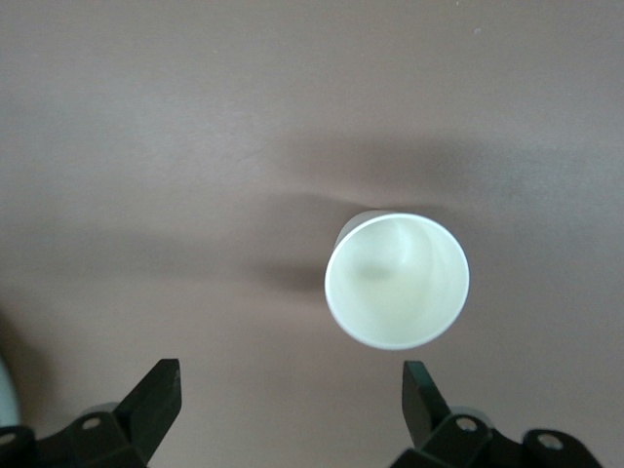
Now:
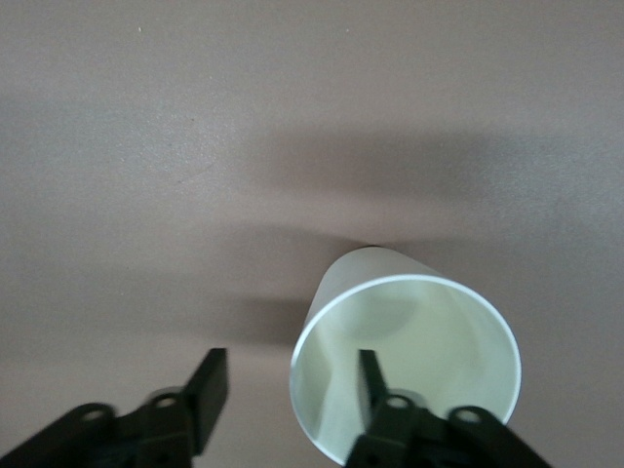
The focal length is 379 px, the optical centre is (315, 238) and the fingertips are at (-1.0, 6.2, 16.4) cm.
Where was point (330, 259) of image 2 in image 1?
[345, 219]
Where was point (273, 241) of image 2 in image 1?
[304, 206]
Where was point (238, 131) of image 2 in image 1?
[282, 124]
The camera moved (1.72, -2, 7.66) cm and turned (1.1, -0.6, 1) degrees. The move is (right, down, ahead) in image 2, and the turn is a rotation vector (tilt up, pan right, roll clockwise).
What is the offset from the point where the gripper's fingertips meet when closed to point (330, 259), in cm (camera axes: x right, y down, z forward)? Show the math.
In image 1: (345, 219)
Lens distortion: small
With the camera's turn undone = (345, 219) rotated by (-1.1, 0.6, -1) degrees = (349, 226)
Parallax in y = 226 - 259 = -33 px
Pixels from centre = 226 - 238 = -12 px
Depth = (focal length × move down - pixels from centre × move ahead) / parallax = (379 × (-2) - (-12) × 7.66) / (-33) = (-758 - (-91.92)) / (-33) = -666.08 / (-33) = 20.2 cm
Right of the camera = (x - centre x) × depth / focal length = (330 - 315) × 20.2 / 379 = 0.8 cm
Down from the camera = (y - centre y) × depth / focal length = (259 - 238) × 20.2 / 379 = 1.1 cm
From the fingertips = (right, down, depth) - fingertips = (0.8, 1.1, 20.2) - (-1.0, 6.2, 16.4) = (1.8, -5.1, 3.8) cm
Is that point where the fingertips would close? no
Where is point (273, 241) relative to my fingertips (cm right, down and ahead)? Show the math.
In image 1: (304, 206)
Lens distortion: small
With the camera's turn undone = (304, 206) rotated by (-1.1, 0.6, -1) degrees = (307, 213)
Parallax in x = 307 - 273 = 34 px
Pixels from centre = 307 - 315 = -8 px
Depth = (focal length × move right - pixels from centre × move ahead) / parallax = (379 × 1.72 - (-8) × 7.66) / 34 = (651.88 - (-61.28)) / 34 = 713.16 / 34 = 21.0 cm
Right of the camera = (x - centre x) × depth / focal length = (273 - 315) × 21.0 / 379 = -2.3 cm
Down from the camera = (y - centre y) × depth / focal length = (241 - 238) × 21.0 / 379 = 0.2 cm
From the fingertips = (right, down, depth) - fingertips = (-2.3, 0.2, 21.0) - (-1.0, 6.2, 16.4) = (-1.3, -6.0, 4.6) cm
Is that point where the fingertips would close? no
